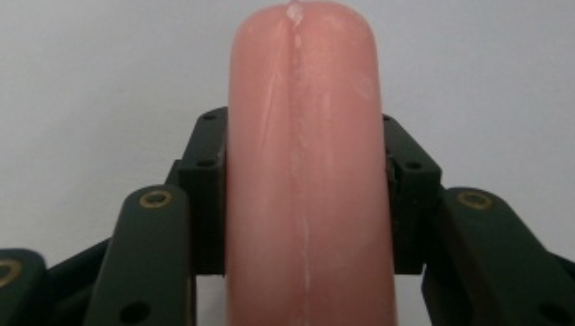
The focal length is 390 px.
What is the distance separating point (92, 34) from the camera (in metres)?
0.149

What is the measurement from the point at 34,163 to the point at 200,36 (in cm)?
7.9

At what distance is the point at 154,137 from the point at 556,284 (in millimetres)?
124

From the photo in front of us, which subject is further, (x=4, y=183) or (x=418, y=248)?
(x=4, y=183)

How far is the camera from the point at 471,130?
0.492ft

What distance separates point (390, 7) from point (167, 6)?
0.093 meters

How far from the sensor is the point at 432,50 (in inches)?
6.19

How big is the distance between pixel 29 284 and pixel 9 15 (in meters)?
0.145

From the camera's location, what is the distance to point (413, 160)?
0.079 meters

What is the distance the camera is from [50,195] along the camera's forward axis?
132 mm

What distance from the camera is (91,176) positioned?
5.32 inches

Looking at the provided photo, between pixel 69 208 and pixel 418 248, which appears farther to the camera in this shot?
pixel 69 208

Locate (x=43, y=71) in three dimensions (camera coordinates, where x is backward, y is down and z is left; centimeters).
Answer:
(-14.4, -3.6, 9.5)

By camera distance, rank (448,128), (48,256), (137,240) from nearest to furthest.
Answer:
(137,240)
(48,256)
(448,128)

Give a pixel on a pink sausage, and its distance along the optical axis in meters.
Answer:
(301,185), 0.062 meters

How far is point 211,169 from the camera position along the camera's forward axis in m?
0.075

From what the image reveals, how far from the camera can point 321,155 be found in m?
0.062

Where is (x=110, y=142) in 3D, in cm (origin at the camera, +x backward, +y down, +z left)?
(-13.9, -0.8, 6.6)
